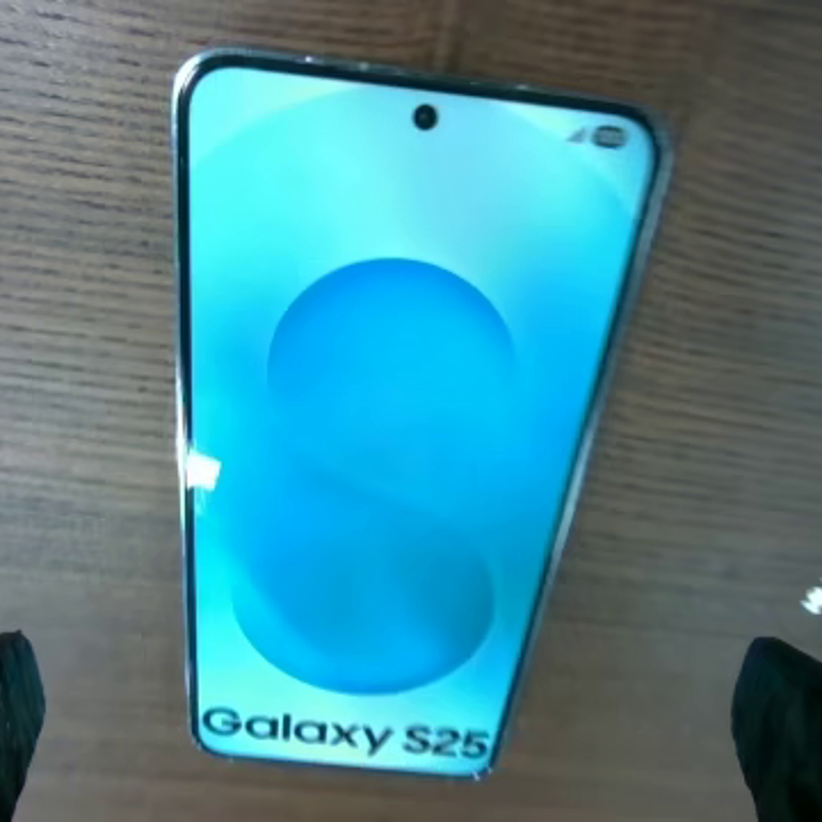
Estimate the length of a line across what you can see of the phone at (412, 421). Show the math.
True span ≈ 7.0 cm
Endpoints: (180, 398), (589, 439)
Span in the image = √((589 − 180)² + (439 − 398)²) = 411 px
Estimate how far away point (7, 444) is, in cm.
13.6
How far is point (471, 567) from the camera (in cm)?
13.9
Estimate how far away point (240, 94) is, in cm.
10.1
